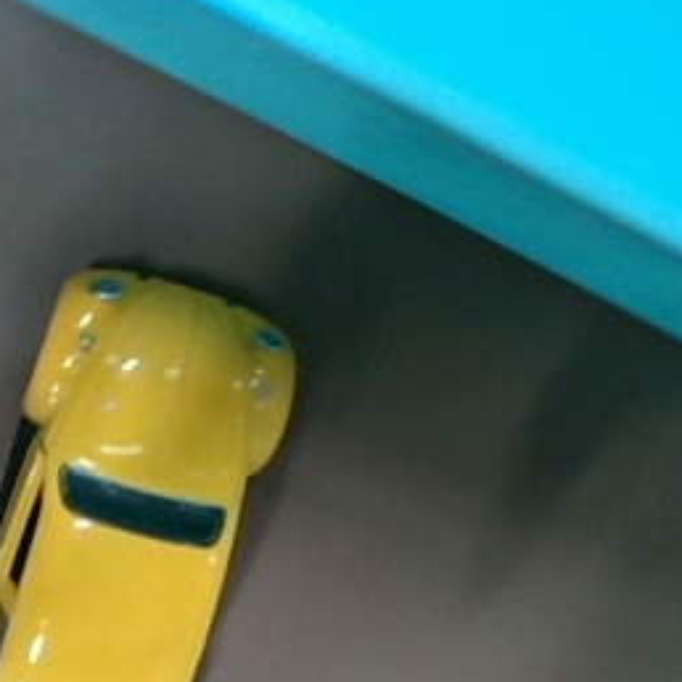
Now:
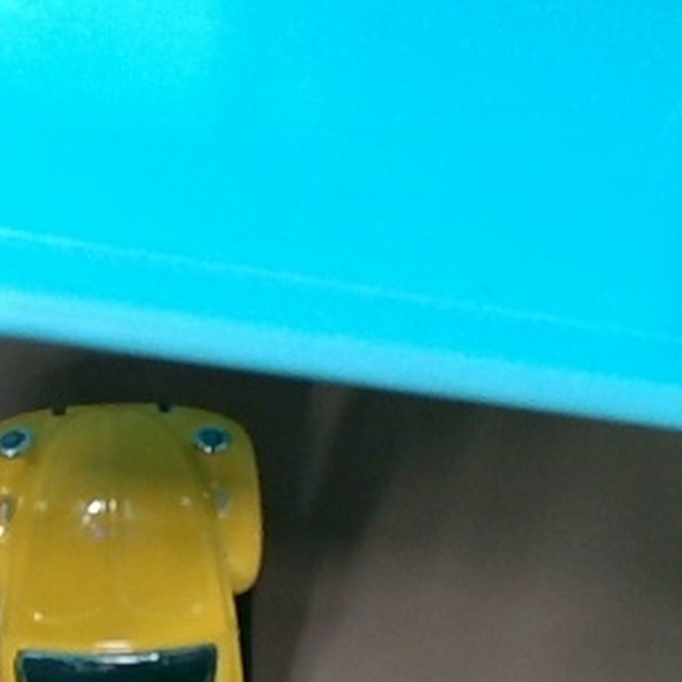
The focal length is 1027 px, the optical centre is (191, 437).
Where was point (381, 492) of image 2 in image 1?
[387, 399]
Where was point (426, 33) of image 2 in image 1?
out of view
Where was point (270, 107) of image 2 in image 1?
[398, 0]
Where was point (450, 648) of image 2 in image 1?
[404, 565]
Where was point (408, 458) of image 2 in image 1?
[421, 374]
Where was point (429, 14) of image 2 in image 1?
out of view
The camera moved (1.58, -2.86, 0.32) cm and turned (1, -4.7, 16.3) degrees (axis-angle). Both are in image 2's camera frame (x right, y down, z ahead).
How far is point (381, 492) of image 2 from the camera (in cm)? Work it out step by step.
In image 1: (387, 399)
Lens distortion: small
Without the rotation = (387, 399) rotated by (-1, 4.7, -16.3) degrees = (458, 350)
Disparity in y = 350 − 492 = -142 px
Pixels from centre = 350 − 437 = -87 px
Depth = (focal length × move down − pixels from centre × move ahead) / disparity = (1027 × (-2.86) − (-87) × 0.32) / (-142) = (-2937.22 − (-27.84)) / (-142) = -2909.38 / (-142) = 20.5 cm
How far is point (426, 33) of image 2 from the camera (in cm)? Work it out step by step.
In image 1: out of view, so can't triangulate
Depth by eye ≈ 19.1 cm
